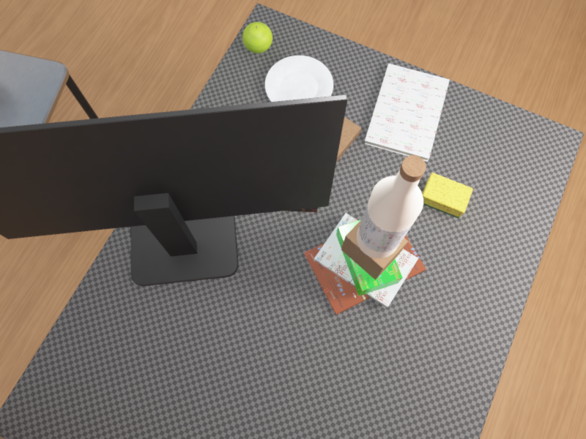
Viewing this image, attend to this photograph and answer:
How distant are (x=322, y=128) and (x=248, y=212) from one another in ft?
1.033

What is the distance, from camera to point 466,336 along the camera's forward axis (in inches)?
41.58

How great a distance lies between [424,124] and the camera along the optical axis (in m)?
1.198

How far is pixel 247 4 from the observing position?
234.4cm

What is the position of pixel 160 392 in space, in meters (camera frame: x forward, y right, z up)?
(1.020, -0.253, -0.332)

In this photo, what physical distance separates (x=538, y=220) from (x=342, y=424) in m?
0.592

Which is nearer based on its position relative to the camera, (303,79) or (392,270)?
(392,270)

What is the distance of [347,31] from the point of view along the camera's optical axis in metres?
2.297

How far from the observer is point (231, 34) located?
2.291 metres

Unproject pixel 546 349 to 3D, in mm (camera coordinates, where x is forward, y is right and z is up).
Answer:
(1850, 882, -452)

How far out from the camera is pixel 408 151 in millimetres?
1174

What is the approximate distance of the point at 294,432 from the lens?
997 millimetres

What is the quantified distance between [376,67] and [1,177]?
85.6 centimetres

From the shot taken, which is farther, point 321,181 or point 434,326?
point 434,326

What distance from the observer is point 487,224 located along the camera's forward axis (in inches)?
44.68

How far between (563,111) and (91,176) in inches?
79.01

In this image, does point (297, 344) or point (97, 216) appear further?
point (297, 344)
